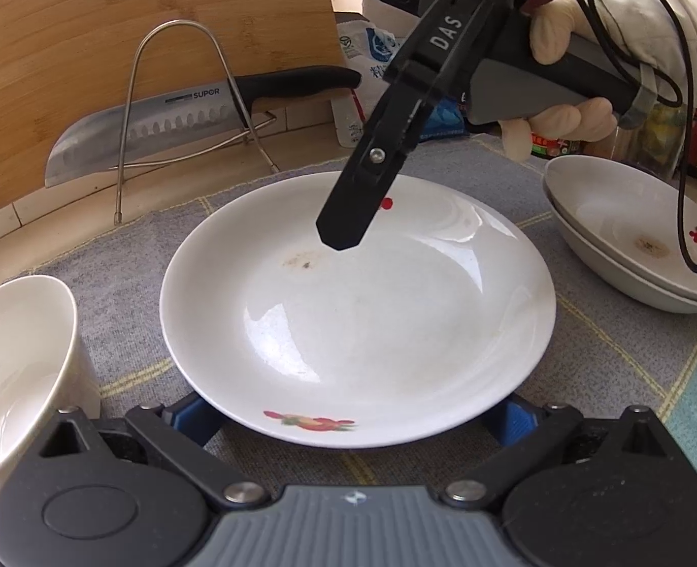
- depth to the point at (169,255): 9.0 in
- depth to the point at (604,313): 7.3 in
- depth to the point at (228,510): 2.2 in
